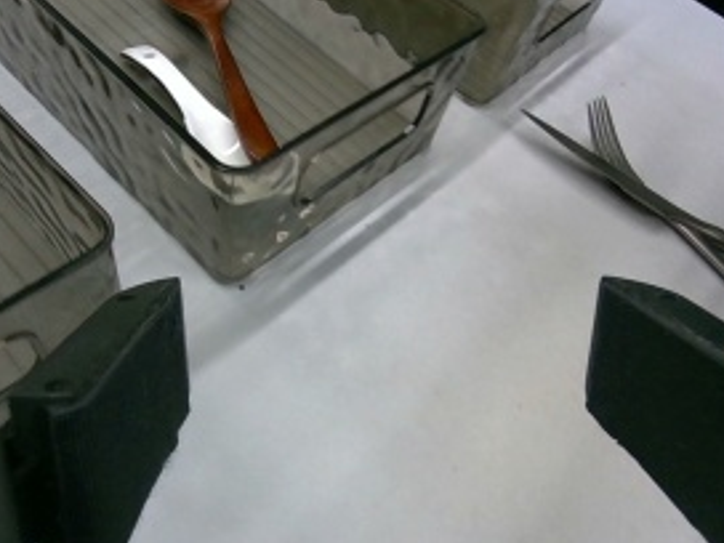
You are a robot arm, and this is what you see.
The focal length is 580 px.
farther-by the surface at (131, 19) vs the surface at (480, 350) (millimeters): 62
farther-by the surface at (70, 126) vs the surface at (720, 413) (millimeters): 194
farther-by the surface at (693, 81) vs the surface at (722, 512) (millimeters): 342
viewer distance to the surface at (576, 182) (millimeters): 336
